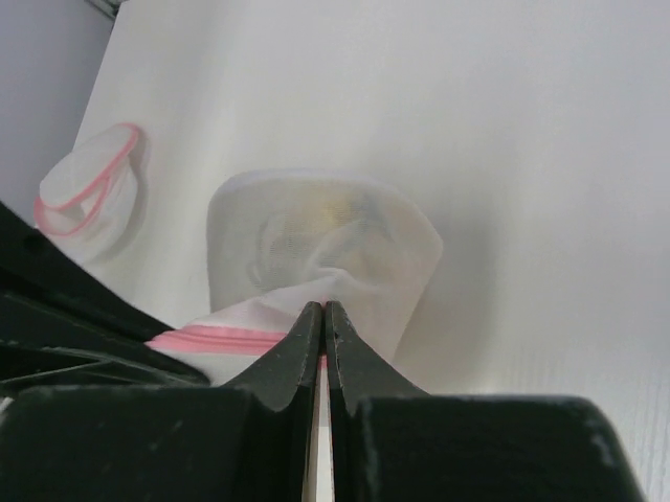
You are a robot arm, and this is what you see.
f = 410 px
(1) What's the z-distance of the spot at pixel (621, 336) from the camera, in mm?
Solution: Roughly 243 mm.
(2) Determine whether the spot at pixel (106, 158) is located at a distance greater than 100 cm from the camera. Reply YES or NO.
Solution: NO
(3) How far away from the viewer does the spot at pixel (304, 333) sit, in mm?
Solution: 112 mm, roughly.
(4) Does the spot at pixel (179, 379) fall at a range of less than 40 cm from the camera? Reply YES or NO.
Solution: YES
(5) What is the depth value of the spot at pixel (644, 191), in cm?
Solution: It's about 25.5 cm away.
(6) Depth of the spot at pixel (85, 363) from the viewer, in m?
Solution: Roughly 0.161 m from the viewpoint.
